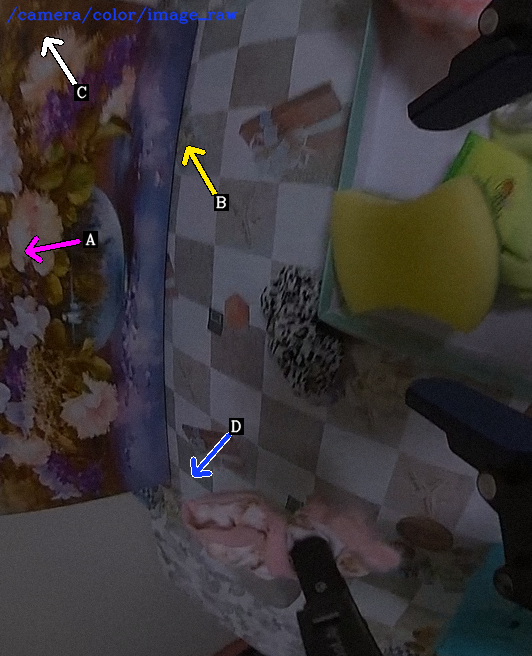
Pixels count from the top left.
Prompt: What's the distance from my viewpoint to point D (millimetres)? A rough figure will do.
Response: 463

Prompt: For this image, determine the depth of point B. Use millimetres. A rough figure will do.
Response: 341

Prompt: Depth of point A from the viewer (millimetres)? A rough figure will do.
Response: 304

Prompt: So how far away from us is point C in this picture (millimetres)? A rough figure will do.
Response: 227

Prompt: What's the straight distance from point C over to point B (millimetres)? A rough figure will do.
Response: 190

